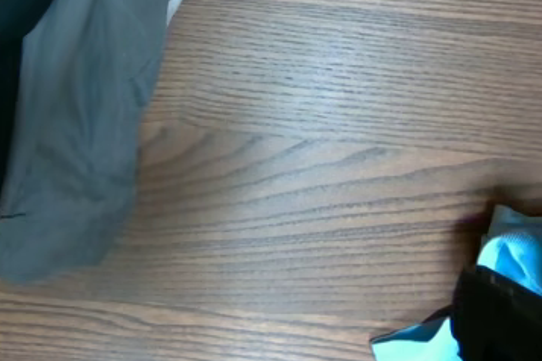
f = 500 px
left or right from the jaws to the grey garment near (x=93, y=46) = left
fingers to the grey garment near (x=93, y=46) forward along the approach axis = 0.157 m
